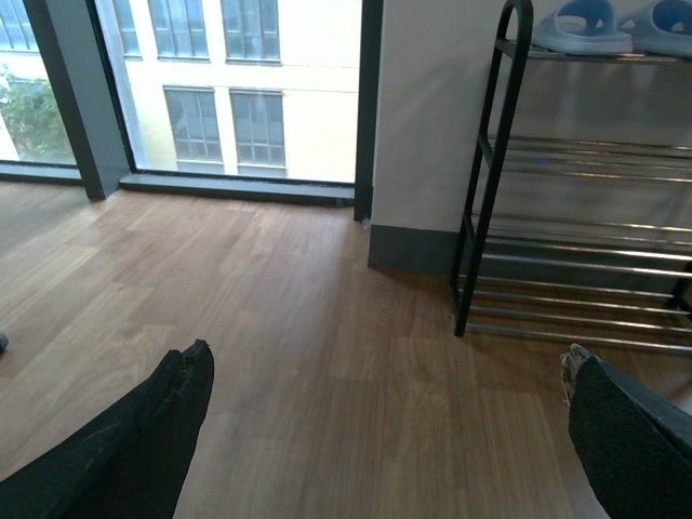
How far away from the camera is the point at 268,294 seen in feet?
3.227

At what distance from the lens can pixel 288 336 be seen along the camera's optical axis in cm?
86.2

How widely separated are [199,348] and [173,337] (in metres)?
0.839

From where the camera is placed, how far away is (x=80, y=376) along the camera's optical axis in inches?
30.52

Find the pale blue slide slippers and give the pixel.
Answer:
[589, 27]

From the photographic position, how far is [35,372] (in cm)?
78.4

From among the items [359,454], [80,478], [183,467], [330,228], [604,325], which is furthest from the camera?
[330,228]

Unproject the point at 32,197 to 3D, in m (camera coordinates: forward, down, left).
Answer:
(1.450, -0.231, 1.062)

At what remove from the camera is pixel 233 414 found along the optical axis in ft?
2.322

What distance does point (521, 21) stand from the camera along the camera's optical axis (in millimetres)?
542

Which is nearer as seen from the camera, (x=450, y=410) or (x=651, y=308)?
(x=450, y=410)

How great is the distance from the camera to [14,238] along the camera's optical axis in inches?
47.33

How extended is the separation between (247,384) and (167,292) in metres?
0.365

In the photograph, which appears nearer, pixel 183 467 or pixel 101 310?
pixel 183 467

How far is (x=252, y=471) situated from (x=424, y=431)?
0.269m

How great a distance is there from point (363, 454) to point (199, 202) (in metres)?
1.044

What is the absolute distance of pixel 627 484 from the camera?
0.258 feet

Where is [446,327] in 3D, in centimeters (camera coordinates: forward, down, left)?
(87.1, 12.4, -20.2)
